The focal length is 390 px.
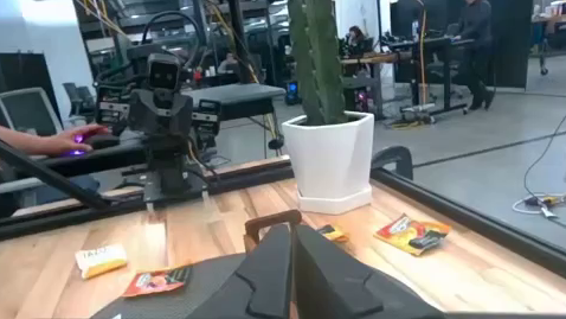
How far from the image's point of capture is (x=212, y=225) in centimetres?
61.5

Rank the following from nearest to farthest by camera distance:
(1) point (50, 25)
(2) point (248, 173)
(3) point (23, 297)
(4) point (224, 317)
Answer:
1. (4) point (224, 317)
2. (3) point (23, 297)
3. (2) point (248, 173)
4. (1) point (50, 25)

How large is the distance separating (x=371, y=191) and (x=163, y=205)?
38.5cm

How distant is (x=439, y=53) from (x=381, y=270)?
5070 millimetres

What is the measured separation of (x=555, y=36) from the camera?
5926mm

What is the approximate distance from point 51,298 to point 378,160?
573mm

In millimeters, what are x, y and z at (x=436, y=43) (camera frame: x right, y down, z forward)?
(1851, -1404, 4845)

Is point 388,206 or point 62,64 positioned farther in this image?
point 62,64

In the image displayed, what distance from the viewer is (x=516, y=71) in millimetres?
5232

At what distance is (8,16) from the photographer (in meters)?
4.298

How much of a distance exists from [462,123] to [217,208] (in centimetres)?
444.1

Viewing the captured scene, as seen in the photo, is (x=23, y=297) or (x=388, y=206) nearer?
(x=23, y=297)

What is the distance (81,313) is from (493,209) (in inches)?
98.06

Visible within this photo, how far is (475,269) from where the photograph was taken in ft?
1.386

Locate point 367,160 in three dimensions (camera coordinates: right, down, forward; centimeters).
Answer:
(13.1, 0.2, 61.2)

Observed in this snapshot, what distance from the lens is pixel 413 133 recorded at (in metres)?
4.374

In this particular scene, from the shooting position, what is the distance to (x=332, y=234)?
51.8 centimetres

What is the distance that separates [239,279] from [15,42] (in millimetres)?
5500

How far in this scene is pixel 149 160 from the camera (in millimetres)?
720

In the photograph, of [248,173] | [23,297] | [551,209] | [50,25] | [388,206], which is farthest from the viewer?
[50,25]

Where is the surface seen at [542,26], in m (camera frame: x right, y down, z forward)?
(3.726, -1.901, 5.835)

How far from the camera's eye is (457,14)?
503.2cm

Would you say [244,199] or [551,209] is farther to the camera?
[551,209]
